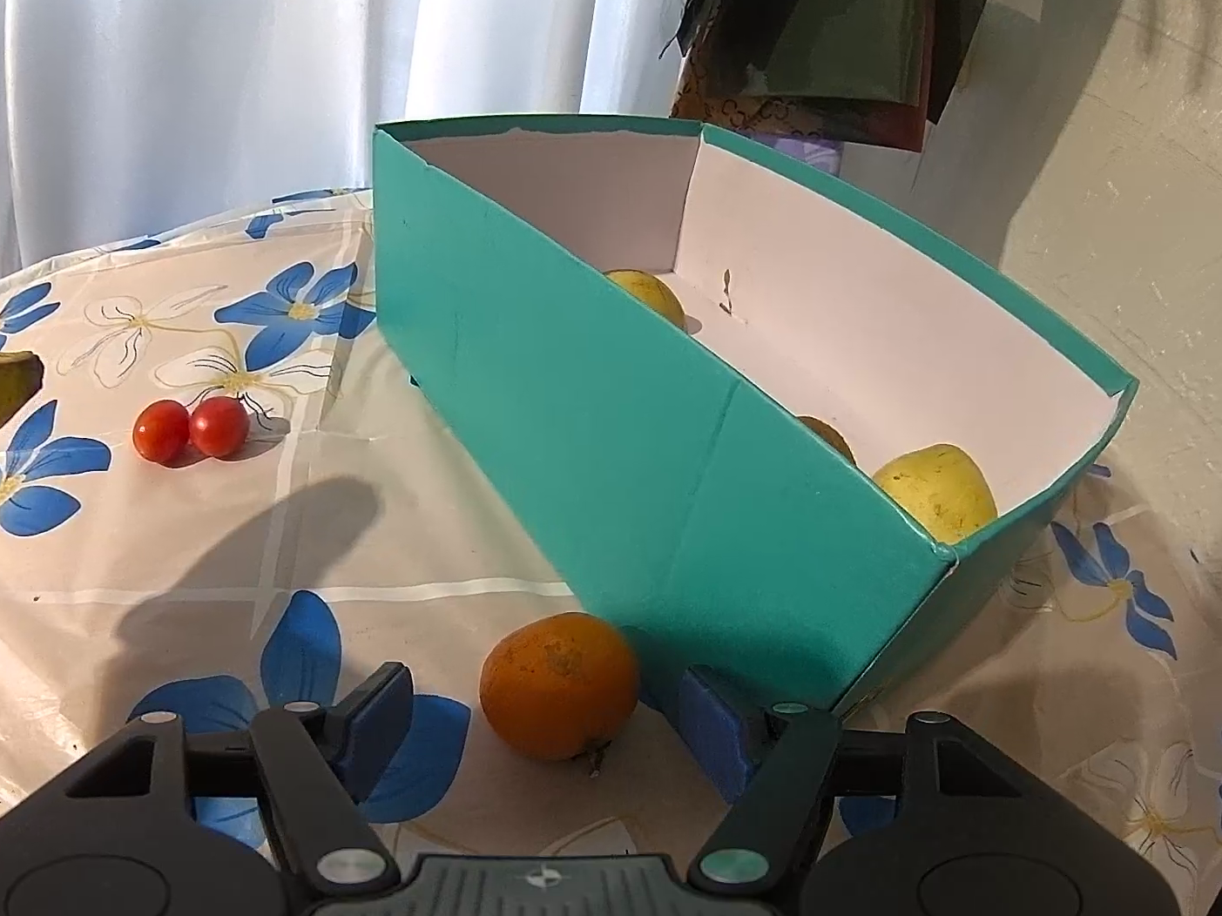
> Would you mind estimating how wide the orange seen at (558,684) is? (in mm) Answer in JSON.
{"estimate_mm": 41}
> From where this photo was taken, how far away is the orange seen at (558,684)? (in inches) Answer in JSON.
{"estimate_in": 6.1}
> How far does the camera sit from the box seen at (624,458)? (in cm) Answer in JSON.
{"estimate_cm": 16.5}
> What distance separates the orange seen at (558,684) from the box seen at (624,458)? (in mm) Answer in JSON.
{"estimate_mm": 59}
